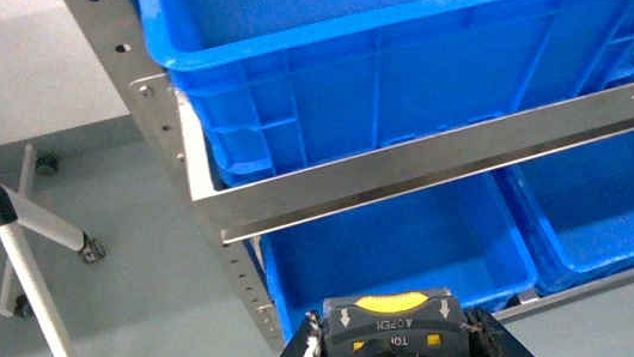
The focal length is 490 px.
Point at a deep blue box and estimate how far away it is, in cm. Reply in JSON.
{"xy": [475, 230], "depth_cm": 95.0}
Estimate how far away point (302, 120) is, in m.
0.376
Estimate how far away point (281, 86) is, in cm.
33.8
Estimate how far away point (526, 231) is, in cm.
87.4
